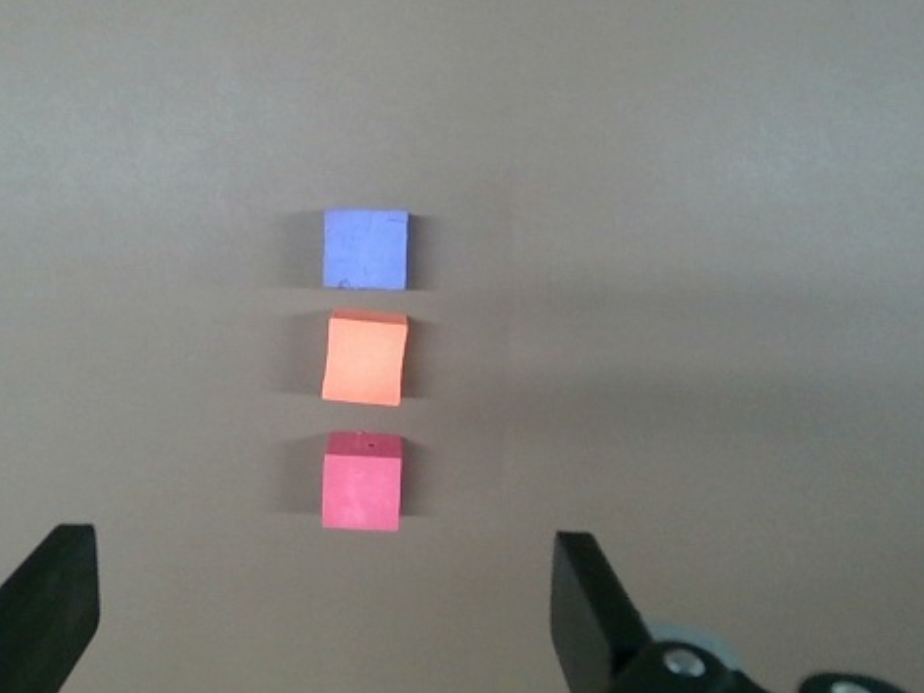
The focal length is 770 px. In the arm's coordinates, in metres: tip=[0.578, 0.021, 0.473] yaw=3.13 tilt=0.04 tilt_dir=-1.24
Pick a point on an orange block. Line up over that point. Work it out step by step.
Orange block: pixel (365, 339)
Going straight down, the gripper lands at: (370, 337)
Gap right in the picture ≈ -0.004 m
Gap up in the picture ≈ -0.002 m
Picture right, in the arm's axes = (cos(yaw), sin(yaw)) = (cos(3.13), sin(3.13)) = (-1.000, 0.012)
Picture up, in the arm's axes = (-sin(yaw), cos(yaw)) = (-0.012, -1.000)
Move = gap right · picture right + gap up · picture up = -0.004 · (-1.000, 0.012) + (-0.002) · (-0.012, -1.000) = (0.004, 0.002) m
Goal = tip + move = (0.578, 0.021) + (0.004, 0.002) = (0.582, 0.023) m
Length of the move = √(0.004² + 0.002²) = 0.004 m
Lined up already (within 0.02 m)? 0.004 < 0.02, so yes
